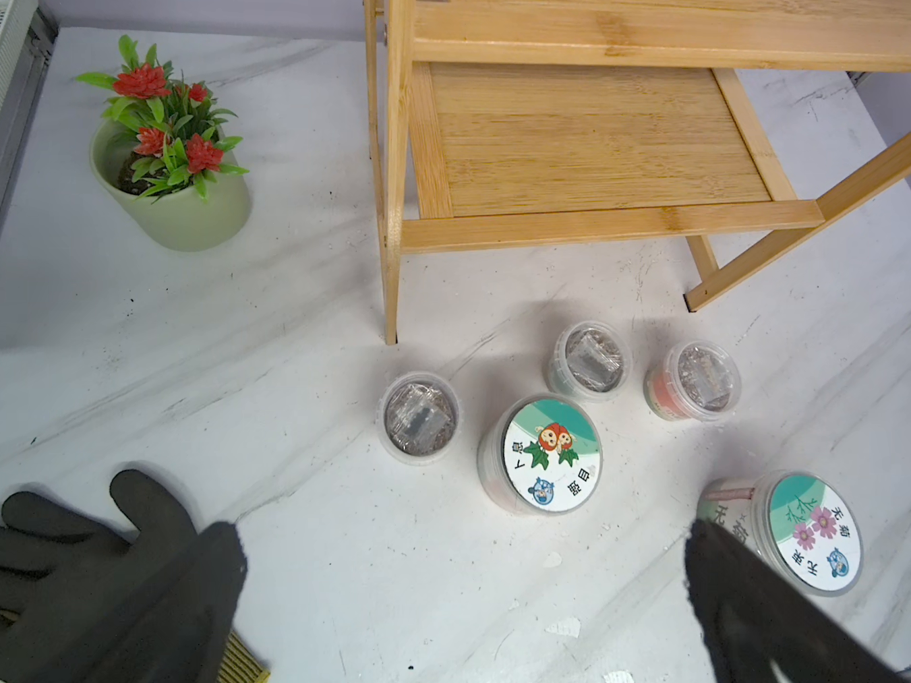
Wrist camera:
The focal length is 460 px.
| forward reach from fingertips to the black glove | 14.0 centimetres |
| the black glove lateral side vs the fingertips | Left |
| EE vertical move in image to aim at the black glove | Down |
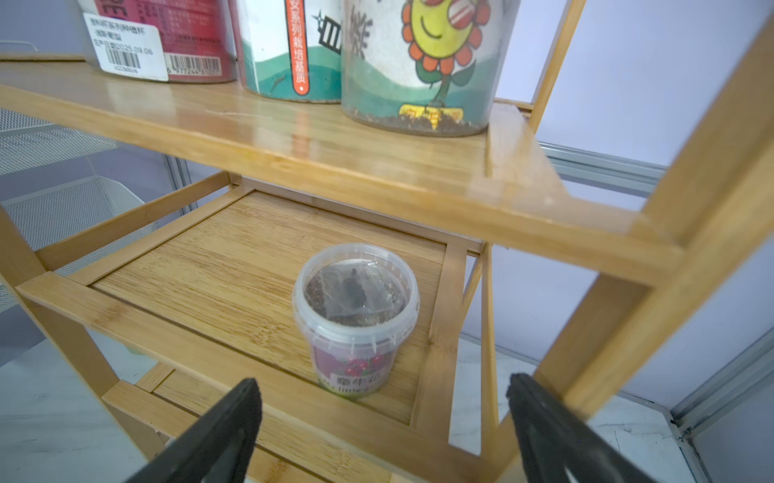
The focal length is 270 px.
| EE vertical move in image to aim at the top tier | Up |
